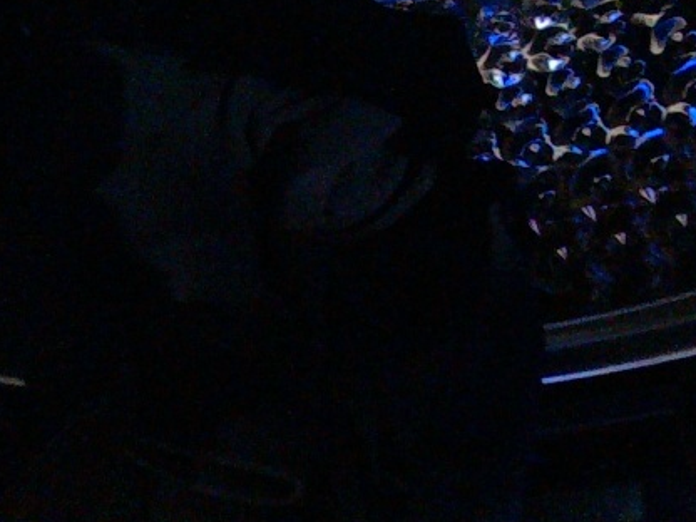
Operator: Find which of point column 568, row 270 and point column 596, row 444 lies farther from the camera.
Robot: I'd go with point column 568, row 270.
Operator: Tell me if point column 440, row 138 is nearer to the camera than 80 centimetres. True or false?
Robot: True.
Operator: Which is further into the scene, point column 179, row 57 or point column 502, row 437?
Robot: Point column 179, row 57 is further away.
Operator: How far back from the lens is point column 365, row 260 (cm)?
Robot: Roughly 27.6 centimetres.
